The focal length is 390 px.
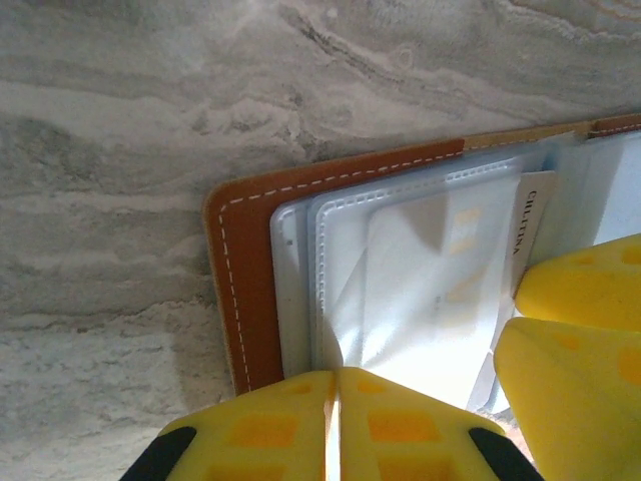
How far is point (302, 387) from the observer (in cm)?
7.8

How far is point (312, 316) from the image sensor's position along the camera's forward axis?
8.2cm

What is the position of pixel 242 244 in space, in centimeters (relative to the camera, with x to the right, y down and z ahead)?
(-1.5, 0.1, 7.2)

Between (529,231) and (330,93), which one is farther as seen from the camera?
(529,231)

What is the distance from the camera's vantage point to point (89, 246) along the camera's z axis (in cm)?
6.4

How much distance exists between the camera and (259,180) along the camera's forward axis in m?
0.069

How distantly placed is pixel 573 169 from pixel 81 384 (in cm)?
12.7

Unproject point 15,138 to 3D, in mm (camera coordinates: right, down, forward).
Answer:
(-43, -14, 53)

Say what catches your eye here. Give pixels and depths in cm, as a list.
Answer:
- open card holder (241, 272): 7.4 cm
- worktop (121, 120): 5.8 cm
- pale credit card (441, 291): 9.7 cm

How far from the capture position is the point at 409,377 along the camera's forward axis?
0.352ft

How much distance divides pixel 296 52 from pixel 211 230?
3.3cm

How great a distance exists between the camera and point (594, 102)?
0.343 feet

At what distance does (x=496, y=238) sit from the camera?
0.326 ft

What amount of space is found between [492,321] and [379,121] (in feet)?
0.238

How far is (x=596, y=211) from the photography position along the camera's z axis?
12.3 centimetres

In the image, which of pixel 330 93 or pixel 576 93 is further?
pixel 576 93

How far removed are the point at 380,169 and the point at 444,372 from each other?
0.069 metres
